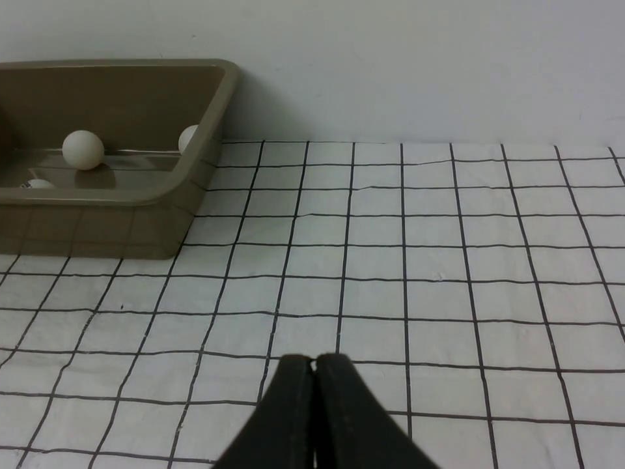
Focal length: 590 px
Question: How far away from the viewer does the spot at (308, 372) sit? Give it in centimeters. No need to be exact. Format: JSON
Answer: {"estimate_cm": 10}

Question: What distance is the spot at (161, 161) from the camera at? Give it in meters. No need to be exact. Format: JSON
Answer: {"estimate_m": 0.61}

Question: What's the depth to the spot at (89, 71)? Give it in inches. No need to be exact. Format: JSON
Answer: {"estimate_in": 23}

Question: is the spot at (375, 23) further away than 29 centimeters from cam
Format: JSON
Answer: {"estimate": true}

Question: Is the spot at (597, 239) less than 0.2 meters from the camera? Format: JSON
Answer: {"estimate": false}

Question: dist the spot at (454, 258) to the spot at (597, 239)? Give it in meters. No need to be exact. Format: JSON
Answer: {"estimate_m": 0.12}

